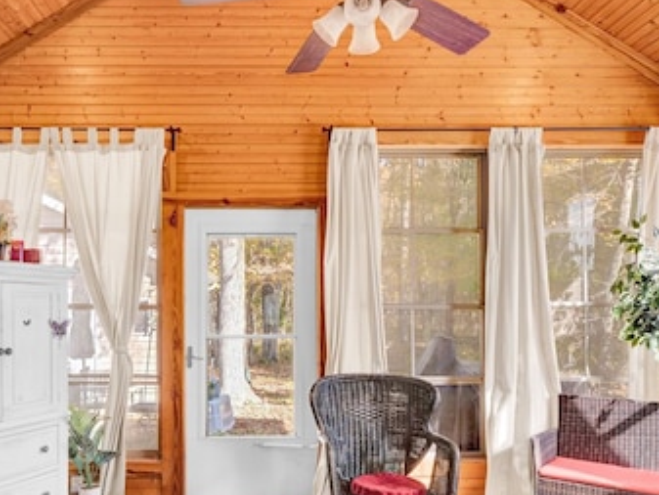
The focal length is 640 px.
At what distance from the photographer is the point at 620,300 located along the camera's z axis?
3.66 m

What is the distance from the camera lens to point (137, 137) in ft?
13.0

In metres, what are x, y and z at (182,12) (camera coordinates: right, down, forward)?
(-0.94, -1.48, 4.12)

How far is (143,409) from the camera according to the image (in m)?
3.97

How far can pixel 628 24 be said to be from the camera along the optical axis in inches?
164

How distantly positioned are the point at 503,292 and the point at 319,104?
5.38 ft

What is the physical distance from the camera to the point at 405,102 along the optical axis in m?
4.25

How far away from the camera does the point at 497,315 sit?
4.06 metres

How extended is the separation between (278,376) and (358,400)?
0.69m

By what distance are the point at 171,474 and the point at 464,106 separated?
2.97 metres

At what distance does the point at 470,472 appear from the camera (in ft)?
13.4

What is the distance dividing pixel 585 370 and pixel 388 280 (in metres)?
1.37

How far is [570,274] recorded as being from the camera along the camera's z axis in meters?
4.32

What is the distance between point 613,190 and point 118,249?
3.16 metres

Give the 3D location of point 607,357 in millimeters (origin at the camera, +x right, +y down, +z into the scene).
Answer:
(1740, 708, 4273)

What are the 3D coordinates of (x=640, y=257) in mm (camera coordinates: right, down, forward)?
(1631, 66, 3648)

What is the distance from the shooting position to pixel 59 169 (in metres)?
3.89

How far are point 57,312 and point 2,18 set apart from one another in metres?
1.82
